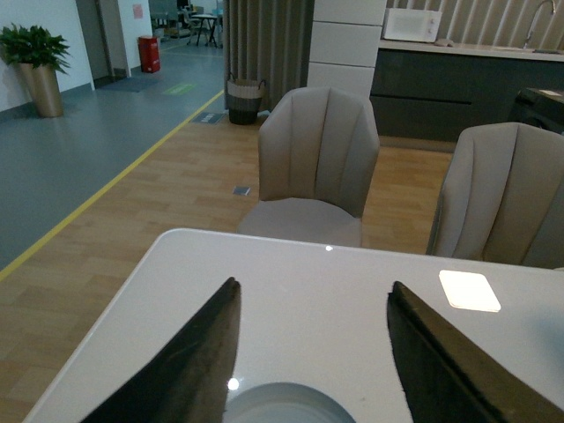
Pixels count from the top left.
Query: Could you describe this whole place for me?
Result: This looks like an indoor dining or kitchen-style area with a white table and padded chairs in front of a counter with dark cabinets. To the left, an open walkway leads past a potted plant toward another table in the background. Two dark gripper fingers reach in from the bottom of the view.
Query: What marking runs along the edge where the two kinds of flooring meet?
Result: A yellow line
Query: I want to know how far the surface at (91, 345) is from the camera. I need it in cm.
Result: 52.4
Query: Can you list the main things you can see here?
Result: Table, chairs, potted plant, basket, curtain, cabinets, microwave, red bin-like object
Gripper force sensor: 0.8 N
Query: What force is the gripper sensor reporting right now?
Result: The gripper force sensor is reading 0.8 N.
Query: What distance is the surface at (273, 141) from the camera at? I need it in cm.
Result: 122.6
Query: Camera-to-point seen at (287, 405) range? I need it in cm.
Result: 44.4
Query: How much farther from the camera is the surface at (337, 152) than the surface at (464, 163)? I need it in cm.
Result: 23.4
